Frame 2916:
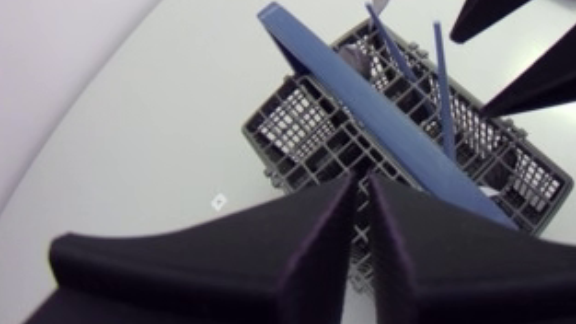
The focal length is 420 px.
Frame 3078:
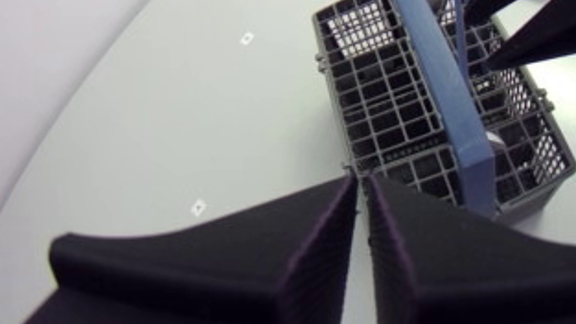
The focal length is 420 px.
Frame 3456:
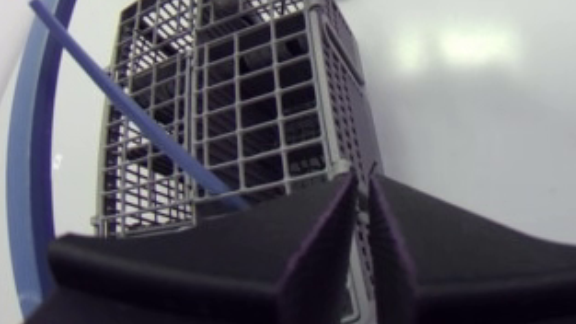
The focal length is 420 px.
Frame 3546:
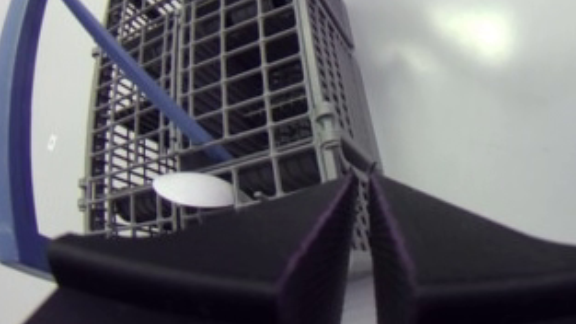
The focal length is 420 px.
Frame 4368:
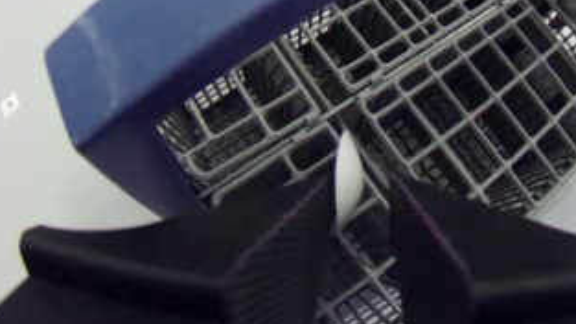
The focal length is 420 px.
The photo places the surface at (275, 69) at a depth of 15 cm.
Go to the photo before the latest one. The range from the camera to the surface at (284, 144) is 17 cm.
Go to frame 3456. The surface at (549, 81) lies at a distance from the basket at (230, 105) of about 21 cm.
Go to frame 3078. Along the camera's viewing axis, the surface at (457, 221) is 7 cm out.
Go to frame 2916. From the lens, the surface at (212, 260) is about 5 cm away.
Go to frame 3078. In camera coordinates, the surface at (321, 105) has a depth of 47 cm.
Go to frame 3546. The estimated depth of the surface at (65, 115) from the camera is 46 cm.
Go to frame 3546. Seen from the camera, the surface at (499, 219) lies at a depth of 23 cm.
